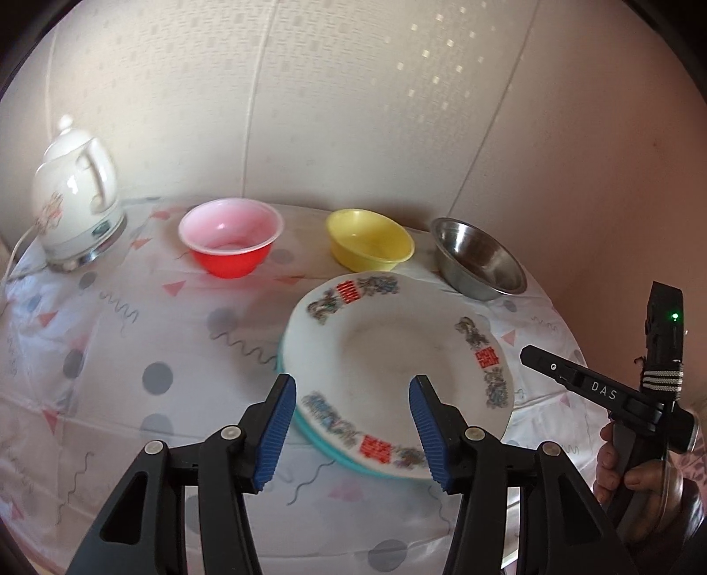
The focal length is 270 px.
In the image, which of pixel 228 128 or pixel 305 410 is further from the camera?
pixel 228 128

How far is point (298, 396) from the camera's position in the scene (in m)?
0.158

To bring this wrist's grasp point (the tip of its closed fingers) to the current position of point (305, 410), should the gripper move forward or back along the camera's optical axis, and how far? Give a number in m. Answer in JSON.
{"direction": "forward", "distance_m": 0.023}

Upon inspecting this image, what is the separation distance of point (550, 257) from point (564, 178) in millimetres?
282

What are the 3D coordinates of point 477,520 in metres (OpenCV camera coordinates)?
(0.028, 0.048, 0.041)

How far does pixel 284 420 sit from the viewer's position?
0.092 m

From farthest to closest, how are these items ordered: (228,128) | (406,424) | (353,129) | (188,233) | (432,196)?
(432,196), (353,129), (228,128), (188,233), (406,424)

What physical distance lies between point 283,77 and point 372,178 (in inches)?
8.64

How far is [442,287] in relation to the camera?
35.5 cm

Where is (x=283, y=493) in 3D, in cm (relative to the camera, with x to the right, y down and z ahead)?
(-4.7, 13.1, 15.0)

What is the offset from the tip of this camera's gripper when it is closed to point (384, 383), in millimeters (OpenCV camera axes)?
(29, 36, 100)

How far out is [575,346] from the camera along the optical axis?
0.353 meters

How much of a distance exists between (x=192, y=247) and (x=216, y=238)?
7.5 centimetres

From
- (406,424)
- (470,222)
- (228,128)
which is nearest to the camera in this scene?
(406,424)

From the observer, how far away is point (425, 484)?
0.580ft

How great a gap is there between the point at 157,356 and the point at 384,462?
0.649 ft

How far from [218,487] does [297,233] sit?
332 mm

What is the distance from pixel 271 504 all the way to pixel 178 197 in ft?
1.404

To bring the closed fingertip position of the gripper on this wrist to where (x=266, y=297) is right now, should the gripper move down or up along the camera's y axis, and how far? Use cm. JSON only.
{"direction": "up", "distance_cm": 4.2}

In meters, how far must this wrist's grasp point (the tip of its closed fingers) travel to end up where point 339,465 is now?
0.096

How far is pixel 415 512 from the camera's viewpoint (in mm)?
159

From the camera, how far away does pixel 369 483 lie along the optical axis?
17.0 cm

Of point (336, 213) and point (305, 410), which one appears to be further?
point (336, 213)

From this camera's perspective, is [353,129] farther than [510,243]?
No

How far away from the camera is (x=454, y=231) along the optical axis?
400 mm

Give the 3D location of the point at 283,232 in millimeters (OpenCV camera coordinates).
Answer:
(-91, -95, 344)

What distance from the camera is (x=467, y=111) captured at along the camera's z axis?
33.0 cm
